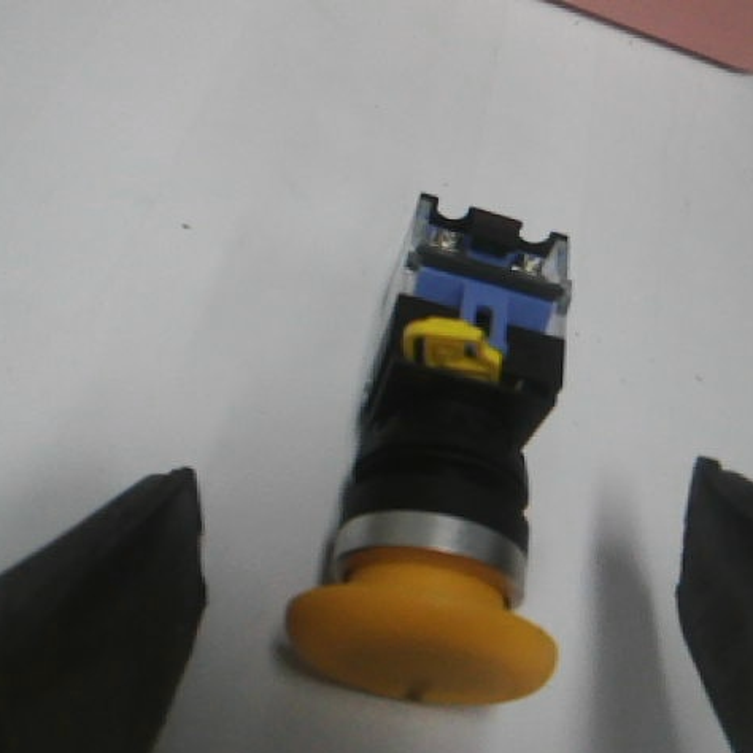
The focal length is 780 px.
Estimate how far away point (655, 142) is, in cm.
22.3
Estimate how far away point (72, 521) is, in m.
0.13
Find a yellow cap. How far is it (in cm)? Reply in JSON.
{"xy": [418, 628], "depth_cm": 9.9}
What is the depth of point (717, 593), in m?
0.10
